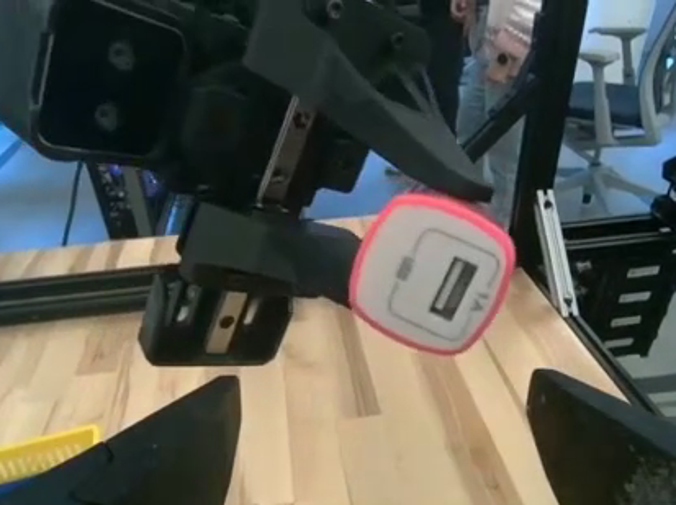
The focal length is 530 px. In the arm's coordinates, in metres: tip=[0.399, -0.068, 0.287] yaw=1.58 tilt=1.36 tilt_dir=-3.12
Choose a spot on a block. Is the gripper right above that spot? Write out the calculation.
Block: pixel (432, 275)
Where the gripper would land: (391, 391)
Gap right in the image ≈ 0.008 m
Gap up in the image ≈ 0.004 m
Image right, in the arm's axes = (cos(yaw), sin(yaw)) = (cos(1.58), sin(1.58)) = (-0.009, 1.000)
Image up, in the arm's axes = (-sin(yaw), cos(yaw)) = (-1.000, -0.009)
Move = gap right × image right + gap up × image up = 0.008 × (-0.009, 1.000) + 0.004 × (-1.000, -0.009) = (-0.004, 0.008) m
Target = tip + move = (0.399, -0.068) + (-0.004, 0.008) = (0.395, -0.060) m
Distance to move = √((-0.004)² + 0.008²) = 0.009 m
Lined up (within 0.02 m)? 0.009 < 0.02, so yes
